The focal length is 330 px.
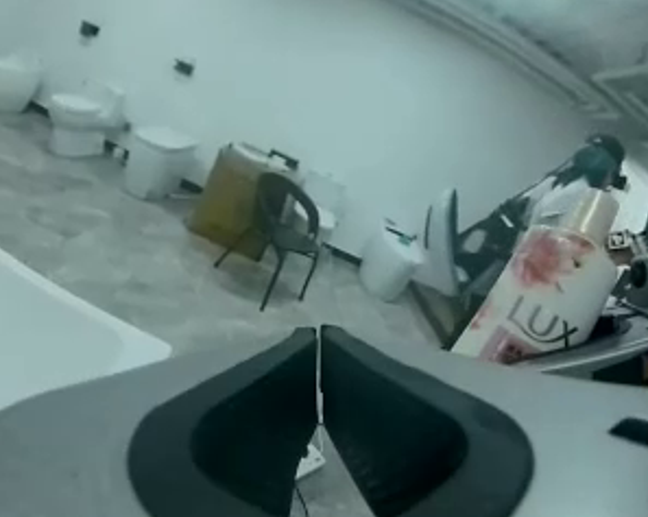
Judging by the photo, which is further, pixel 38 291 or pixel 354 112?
pixel 354 112

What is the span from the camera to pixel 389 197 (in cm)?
320.4

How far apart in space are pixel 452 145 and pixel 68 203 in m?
3.30

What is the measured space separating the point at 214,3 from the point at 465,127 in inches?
109.08

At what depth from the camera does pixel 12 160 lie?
1.69 metres

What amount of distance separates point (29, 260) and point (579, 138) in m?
4.88

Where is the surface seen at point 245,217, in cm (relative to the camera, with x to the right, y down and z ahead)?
(-56.0, -28.3, 230.4)

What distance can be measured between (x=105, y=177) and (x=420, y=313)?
2916 millimetres

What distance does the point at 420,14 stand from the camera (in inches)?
98.63

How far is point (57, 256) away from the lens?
1357 mm

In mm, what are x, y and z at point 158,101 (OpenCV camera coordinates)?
(-1612, -1443, 2677)

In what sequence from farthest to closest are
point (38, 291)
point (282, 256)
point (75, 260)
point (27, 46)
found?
point (27, 46), point (282, 256), point (75, 260), point (38, 291)

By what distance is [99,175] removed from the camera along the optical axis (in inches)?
88.93

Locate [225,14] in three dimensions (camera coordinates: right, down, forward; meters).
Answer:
(-0.918, -2.214, 2.391)

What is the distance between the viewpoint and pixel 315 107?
2818mm

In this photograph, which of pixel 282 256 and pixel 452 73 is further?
pixel 452 73

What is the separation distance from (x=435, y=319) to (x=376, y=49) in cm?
253.3

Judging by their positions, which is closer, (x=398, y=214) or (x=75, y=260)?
(x=75, y=260)

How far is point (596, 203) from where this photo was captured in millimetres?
173

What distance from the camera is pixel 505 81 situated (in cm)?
281.5

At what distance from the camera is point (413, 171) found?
3118 mm

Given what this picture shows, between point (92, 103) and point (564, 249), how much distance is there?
319.6 cm

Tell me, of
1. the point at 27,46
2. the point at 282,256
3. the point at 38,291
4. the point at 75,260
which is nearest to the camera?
the point at 38,291
